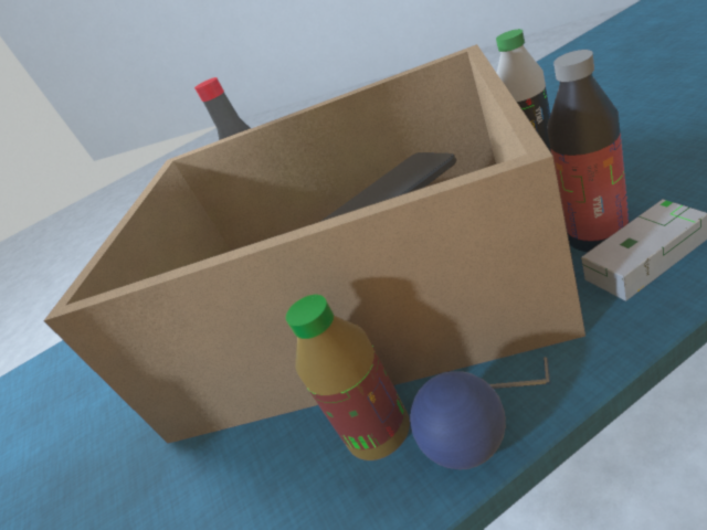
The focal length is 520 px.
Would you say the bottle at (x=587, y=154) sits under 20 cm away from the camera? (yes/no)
no
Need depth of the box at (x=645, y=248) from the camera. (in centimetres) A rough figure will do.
43
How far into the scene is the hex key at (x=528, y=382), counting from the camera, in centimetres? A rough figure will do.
40
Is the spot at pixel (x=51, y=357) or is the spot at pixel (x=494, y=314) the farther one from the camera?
spot at pixel (x=51, y=357)
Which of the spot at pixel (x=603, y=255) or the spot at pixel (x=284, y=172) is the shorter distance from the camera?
spot at pixel (x=603, y=255)
